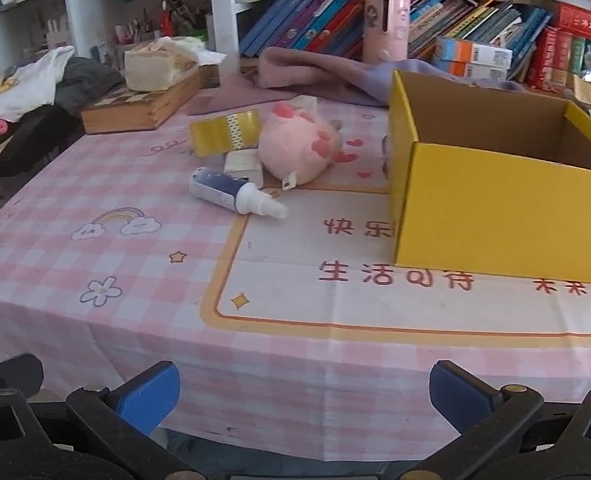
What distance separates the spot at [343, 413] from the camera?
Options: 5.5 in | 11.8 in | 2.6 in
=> 11.8 in
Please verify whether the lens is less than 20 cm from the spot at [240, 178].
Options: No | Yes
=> No
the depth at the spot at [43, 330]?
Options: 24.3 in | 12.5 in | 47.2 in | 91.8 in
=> 12.5 in
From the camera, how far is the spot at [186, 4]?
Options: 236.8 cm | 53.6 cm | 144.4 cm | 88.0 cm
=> 88.0 cm
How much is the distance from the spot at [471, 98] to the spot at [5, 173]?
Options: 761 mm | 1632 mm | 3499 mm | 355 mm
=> 761 mm
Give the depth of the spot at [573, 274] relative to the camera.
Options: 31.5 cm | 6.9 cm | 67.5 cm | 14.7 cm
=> 31.5 cm
